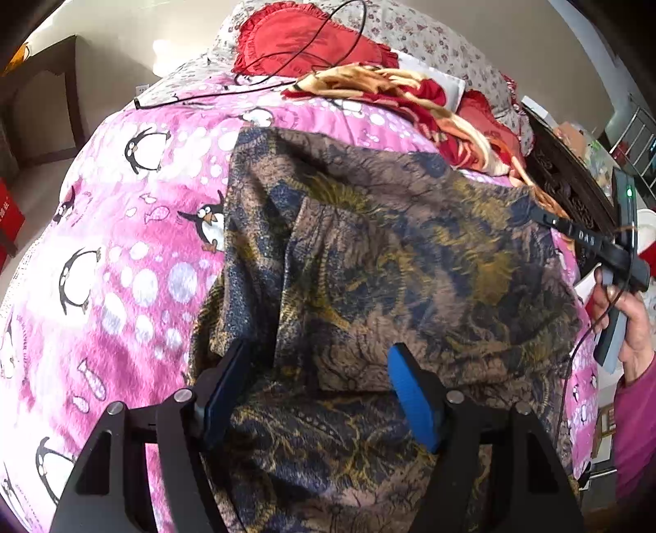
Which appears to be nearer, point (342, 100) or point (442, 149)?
point (342, 100)

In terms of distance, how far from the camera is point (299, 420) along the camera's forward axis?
0.120 meters

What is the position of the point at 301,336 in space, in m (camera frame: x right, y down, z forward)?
(-0.008, 0.030, 0.130)

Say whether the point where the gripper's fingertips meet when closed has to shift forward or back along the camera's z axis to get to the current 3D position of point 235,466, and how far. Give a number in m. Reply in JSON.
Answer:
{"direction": "back", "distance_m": 0.032}

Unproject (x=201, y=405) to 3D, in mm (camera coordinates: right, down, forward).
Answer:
(-37, 40, 67)

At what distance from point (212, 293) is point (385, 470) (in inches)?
5.73

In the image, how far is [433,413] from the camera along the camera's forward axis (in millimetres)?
65

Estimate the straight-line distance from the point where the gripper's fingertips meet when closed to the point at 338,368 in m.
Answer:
0.021

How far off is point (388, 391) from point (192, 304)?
130 mm

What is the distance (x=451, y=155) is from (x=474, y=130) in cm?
8.4

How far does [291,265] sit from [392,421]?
114 millimetres

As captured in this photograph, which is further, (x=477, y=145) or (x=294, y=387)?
(x=477, y=145)

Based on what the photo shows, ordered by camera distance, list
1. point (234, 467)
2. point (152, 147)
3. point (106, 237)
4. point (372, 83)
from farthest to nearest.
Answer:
point (372, 83), point (152, 147), point (106, 237), point (234, 467)

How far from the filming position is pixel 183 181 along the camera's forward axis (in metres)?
0.172

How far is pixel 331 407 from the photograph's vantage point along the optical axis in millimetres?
129

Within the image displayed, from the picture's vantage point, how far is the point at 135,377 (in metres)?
0.104

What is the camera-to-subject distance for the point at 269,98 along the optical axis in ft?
0.839

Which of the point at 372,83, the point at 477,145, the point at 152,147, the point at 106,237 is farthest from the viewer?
the point at 477,145

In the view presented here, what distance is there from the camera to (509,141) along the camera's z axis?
622 mm

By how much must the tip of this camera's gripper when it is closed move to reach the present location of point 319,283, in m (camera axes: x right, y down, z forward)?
(0.001, -0.033, 0.013)

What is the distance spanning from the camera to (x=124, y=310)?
11.3 centimetres

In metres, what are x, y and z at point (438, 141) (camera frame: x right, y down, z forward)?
(0.170, -0.195, 0.283)

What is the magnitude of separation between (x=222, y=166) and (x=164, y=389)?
6.57 inches

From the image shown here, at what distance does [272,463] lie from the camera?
105 mm

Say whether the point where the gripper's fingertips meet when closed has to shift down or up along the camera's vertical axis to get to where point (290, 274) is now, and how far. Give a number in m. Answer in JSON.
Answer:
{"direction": "up", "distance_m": 0.038}

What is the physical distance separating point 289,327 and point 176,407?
0.236 ft

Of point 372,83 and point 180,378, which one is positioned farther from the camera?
point 372,83
